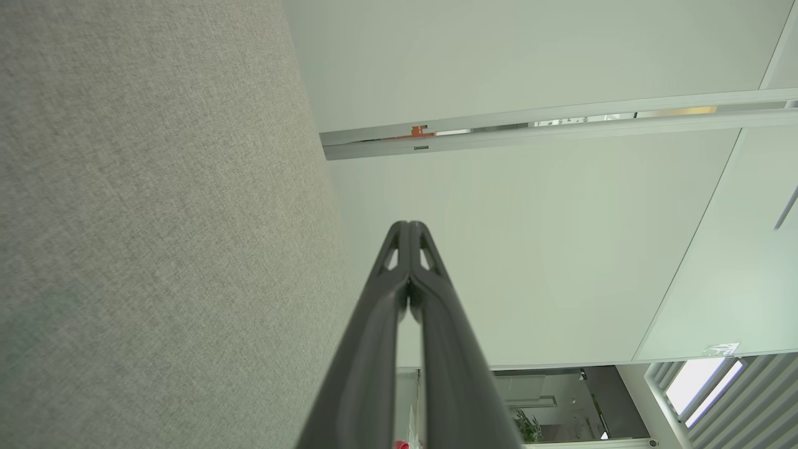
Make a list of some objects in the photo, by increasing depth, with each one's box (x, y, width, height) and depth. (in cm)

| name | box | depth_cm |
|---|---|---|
| grey fabric partition | [0, 0, 356, 449] | 16.3 |
| white cabinet | [285, 0, 508, 132] | 63.4 |
| white cabinet | [329, 130, 409, 238] | 88.6 |

